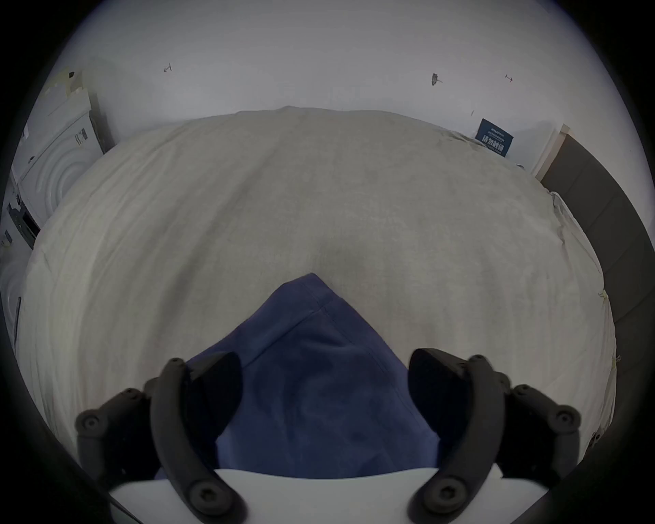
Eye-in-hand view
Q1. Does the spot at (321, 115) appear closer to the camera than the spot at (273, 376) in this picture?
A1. No

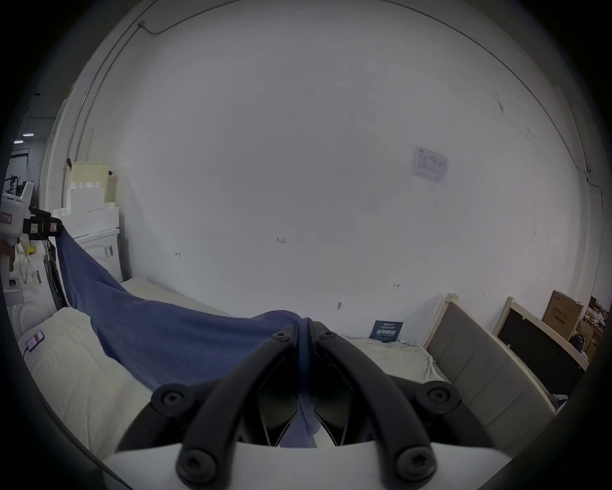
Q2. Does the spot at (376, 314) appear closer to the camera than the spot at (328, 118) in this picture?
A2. No

